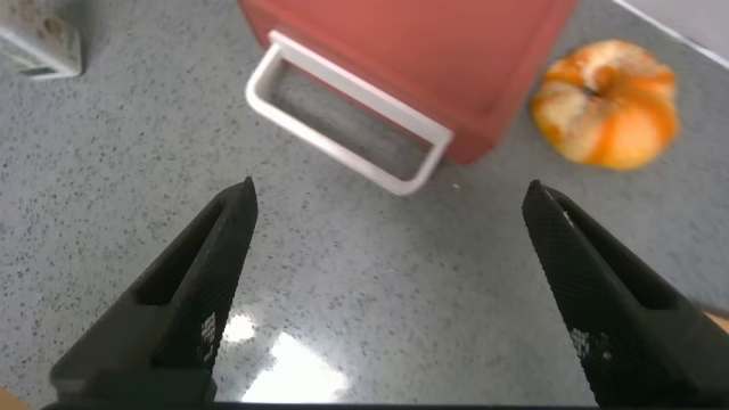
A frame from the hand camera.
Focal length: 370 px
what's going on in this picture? a black two-fingered gripper is over a speckled grey surface, with a red box-like object that has a white handle and a small orange and white pumpkin nearby.
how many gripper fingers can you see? two
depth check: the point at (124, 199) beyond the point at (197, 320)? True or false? True
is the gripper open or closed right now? it's open
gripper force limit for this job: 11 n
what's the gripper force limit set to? the gripper force limit is 11 n.
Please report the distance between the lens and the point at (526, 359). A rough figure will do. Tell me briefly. The point at (526, 359) sits about 30 cm away.
